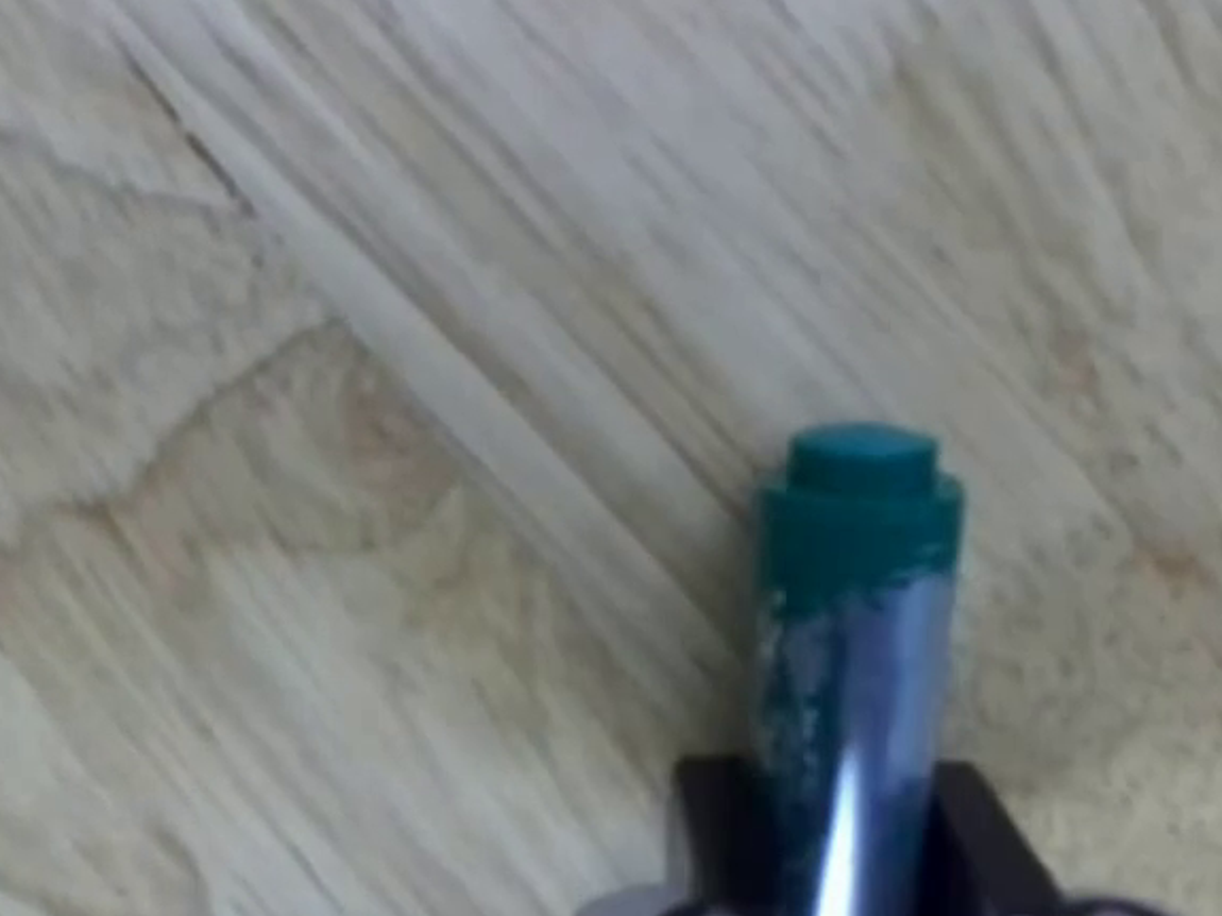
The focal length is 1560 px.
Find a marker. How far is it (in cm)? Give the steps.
Position in the image: (855, 509)
Opposite edges: (756, 749), (935, 753)
Size in the image = √((935 − 756)² + (753 − 749)²) = 179 px
True size ≈ 1.7 cm
Distance = focal length × true size ÷ size in the image = 1560 × 1.7 ÷ 179 = 14.8 cm
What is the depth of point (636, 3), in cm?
14.7
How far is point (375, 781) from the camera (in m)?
0.171
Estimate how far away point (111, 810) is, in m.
0.172
